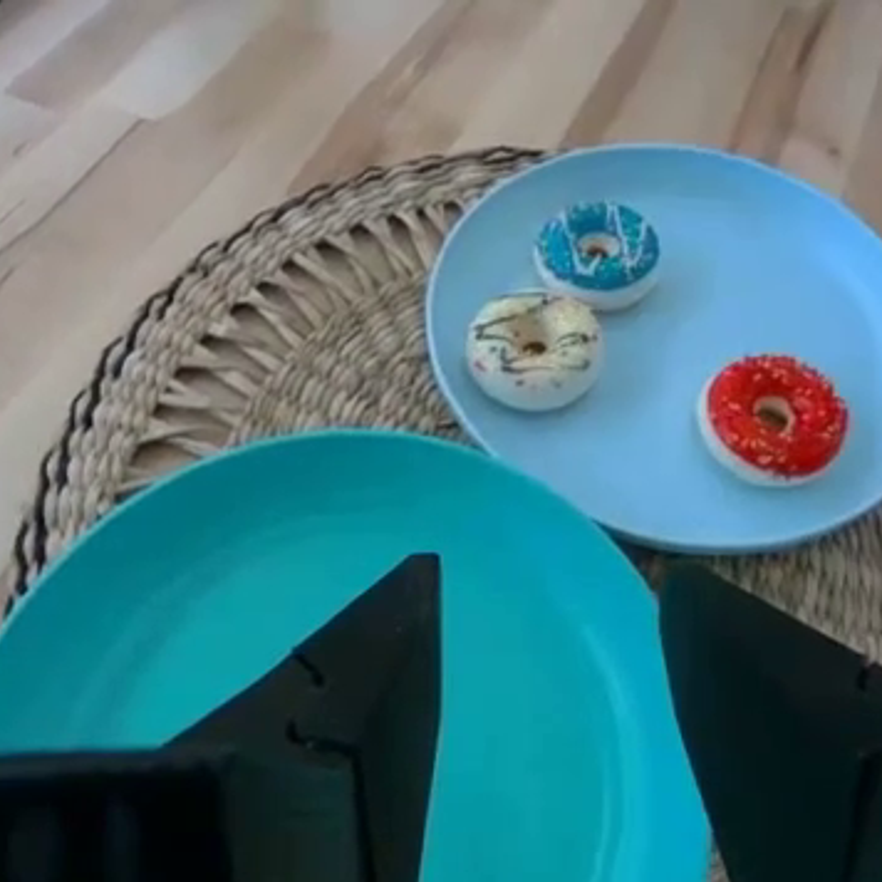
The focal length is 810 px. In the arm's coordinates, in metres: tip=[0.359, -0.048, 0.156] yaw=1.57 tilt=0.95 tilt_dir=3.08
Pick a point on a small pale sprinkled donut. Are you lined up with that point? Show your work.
Small pale sprinkled donut: pixel (536, 345)
Spot straight below the gripper: (484, 803)
Error right in the picture ~ 0.017 m
Error up in the picture ~ 0.155 m
Picture right, in the arm's axes = (cos(yaw), sin(yaw)) = (cos(1.57), sin(1.57)) = (0.001, 1.000)
Picture up, in the arm's axes = (-sin(yaw), cos(yaw)) = (-1.000, 0.001)
Move = error right * picture right + error up * picture up = 0.017 * (0.001, 1.000) + 0.155 * (-1.000, 0.001) = (-0.155, 0.017) m
New position = tip + move = (0.359, -0.048) + (-0.155, 0.017) = (0.204, -0.031) m
Distance to move = sqrt((-0.155)**2 + 0.017**2) = 0.156 m
Lined up (within 0.02 m)? 0.156 >= 0.02, so no
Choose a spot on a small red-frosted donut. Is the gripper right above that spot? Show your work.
Small red-frosted donut: pixel (771, 410)
Spot straight below the gripper: (484, 803)
Error right in the picture ~ 0.101 m
Error up in the picture ~ 0.129 m
Picture right, in the arm's axes = (cos(yaw), sin(yaw)) = (cos(1.57), sin(1.57)) = (0.001, 1.000)
Picture up, in the arm's axes = (-sin(yaw), cos(yaw)) = (-1.000, 0.001)
Move = error right * picture right + error up * picture up = 0.101 * (0.001, 1.000) + 0.129 * (-1.000, 0.001) = (-0.129, 0.101) m
New position = tip + move = (0.359, -0.048) + (-0.129, 0.101) = (0.230, 0.053) m
Distance to move = sqrt((-0.129)**2 + 0.101**2) = 0.164 m
Lined up (within 0.02 m)? 0.164 >= 0.02, so no
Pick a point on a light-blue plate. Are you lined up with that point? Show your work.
Light-blue plate: pixel (784, 283)
Spot straight below the gripper: (484, 803)
Error right in the picture ~ 0.121 m
Error up in the picture ~ 0.197 m
Picture right, in the arm's axes = (cos(yaw), sin(yaw)) = (cos(1.57), sin(1.57)) = (0.001, 1.000)
Picture up, in the arm's axes = (-sin(yaw), cos(yaw)) = (-1.000, 0.001)
Move = error right * picture right + error up * picture up = 0.121 * (0.001, 1.000) + 0.197 * (-1.000, 0.001) = (-0.197, 0.121) m
New position = tip + move = (0.359, -0.048) + (-0.197, 0.121) = (0.162, 0.073) m
Distance to move = sqrt((-0.197)**2 + 0.121**2) = 0.231 m
Lined up (within 0.02 m)? 0.231 >= 0.02, so no
